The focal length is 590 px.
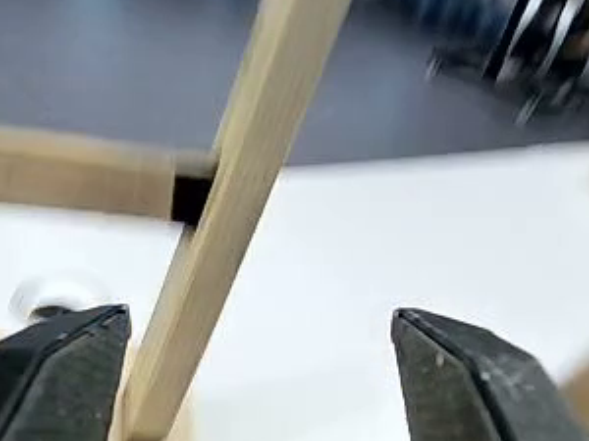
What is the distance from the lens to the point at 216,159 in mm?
201

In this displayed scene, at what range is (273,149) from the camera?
19.1 cm

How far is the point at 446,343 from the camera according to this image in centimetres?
7.8

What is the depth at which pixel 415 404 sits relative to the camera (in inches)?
3.40

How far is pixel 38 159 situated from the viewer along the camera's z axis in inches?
6.95

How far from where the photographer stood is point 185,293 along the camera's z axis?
21.8 cm

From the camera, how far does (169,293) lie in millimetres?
231

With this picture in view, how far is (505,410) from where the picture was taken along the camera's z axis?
63 mm
